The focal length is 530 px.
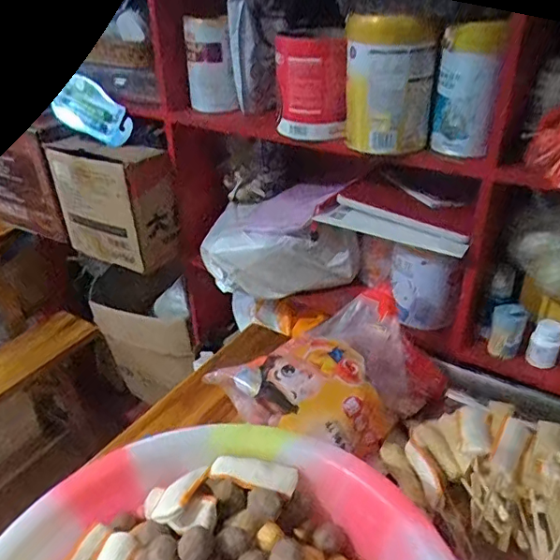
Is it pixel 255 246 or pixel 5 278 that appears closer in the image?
pixel 255 246

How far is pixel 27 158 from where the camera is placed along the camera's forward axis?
1.104m

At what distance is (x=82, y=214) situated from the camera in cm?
107.4

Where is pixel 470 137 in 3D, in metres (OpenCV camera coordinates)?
(0.257, -0.192, 0.708)

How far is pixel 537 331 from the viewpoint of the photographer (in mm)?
780

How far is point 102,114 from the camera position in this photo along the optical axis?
1.031 meters

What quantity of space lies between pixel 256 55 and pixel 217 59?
7.0 cm

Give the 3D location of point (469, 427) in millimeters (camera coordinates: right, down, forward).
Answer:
(253, 197, 700)

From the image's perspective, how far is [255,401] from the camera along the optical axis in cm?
70.8

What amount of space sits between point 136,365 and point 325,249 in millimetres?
707

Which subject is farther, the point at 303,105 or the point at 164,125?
the point at 164,125

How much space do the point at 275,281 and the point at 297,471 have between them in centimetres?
44.1

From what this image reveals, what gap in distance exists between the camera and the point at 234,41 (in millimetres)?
890

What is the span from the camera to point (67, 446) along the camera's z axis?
63.89 inches

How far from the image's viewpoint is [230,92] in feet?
3.083

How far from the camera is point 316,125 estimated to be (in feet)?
2.602

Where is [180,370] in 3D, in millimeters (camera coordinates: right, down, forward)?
(-258, 234, 1359)

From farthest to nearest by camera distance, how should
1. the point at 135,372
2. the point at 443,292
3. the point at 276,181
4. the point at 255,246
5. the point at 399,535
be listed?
the point at 135,372 → the point at 276,181 → the point at 255,246 → the point at 443,292 → the point at 399,535

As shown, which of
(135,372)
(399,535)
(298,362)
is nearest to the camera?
(399,535)

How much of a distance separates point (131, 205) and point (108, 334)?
19.92 inches

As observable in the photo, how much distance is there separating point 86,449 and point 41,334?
1.321 ft

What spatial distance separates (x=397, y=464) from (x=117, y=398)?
116.0cm

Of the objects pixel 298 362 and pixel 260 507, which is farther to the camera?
pixel 298 362
